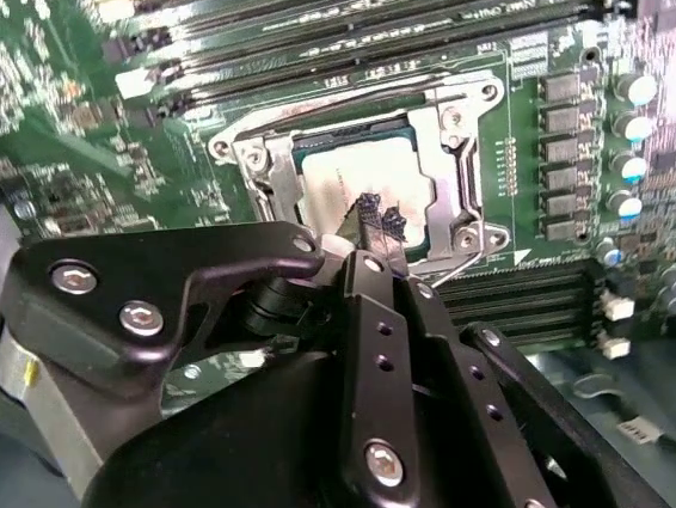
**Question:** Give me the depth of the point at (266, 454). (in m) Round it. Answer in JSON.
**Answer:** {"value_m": 0.06}

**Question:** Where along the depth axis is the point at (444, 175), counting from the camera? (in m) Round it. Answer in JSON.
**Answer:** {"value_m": 0.17}

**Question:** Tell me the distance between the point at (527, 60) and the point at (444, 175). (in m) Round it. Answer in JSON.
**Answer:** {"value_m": 0.04}

